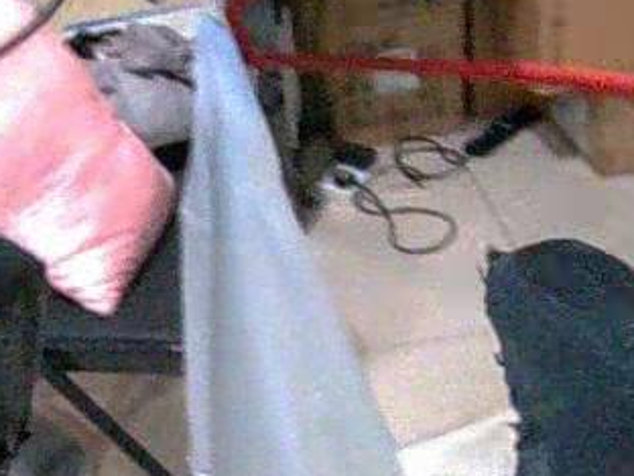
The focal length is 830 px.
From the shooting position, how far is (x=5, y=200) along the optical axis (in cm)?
88.6

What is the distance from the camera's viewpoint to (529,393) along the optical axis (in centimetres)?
9.3

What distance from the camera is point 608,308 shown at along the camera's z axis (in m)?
0.08

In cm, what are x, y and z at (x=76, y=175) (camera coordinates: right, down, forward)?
(-28.1, -7.1, 92.4)

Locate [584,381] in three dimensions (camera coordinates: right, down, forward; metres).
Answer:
(0.025, 0.013, 0.081)

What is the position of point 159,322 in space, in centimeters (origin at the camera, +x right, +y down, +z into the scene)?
(-17.5, 9.4, 89.0)

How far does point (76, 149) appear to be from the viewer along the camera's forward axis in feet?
3.05

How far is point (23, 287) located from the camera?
0.09 m

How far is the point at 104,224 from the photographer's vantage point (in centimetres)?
93.0

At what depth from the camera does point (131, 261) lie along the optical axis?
3.100 ft

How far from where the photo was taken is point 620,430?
0.07m

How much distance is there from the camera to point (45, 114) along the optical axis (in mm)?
907
